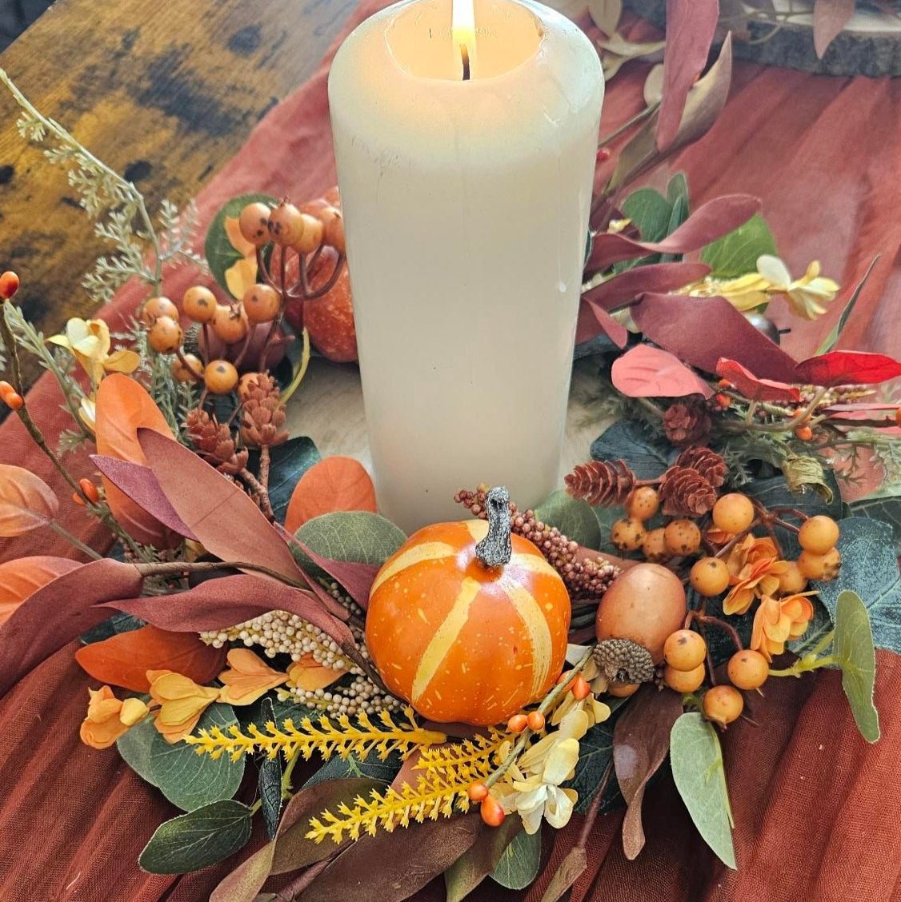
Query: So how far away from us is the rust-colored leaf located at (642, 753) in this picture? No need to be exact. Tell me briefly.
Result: Maybe 47 cm.
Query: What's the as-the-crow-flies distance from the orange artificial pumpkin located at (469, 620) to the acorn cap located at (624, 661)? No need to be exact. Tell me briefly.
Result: ~6 cm
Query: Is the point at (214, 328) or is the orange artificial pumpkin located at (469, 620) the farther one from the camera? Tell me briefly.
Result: Looks like the point at (214, 328).
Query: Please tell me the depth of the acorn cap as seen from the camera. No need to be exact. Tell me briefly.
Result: About 48 cm.
